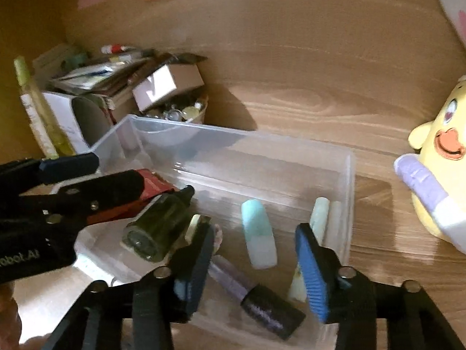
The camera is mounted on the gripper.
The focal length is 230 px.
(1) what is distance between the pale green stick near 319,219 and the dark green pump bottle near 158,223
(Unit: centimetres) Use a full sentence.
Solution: Measured in 3D, the distance from the pale green stick near 319,219 to the dark green pump bottle near 158,223 is 14.4 cm.
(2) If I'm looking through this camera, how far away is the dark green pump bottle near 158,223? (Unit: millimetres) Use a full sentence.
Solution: The camera is separated from the dark green pump bottle near 158,223 by 167 mm.
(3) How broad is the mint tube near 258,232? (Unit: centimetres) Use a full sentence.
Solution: The mint tube near 258,232 measures 2.5 cm across.
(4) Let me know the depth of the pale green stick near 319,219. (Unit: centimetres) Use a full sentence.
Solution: The z-distance from the camera to the pale green stick near 319,219 is 20.5 cm.
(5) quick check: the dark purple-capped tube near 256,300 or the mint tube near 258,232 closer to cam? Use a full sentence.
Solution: Of the dark purple-capped tube near 256,300 and the mint tube near 258,232, the lower depth value goes to the dark purple-capped tube.
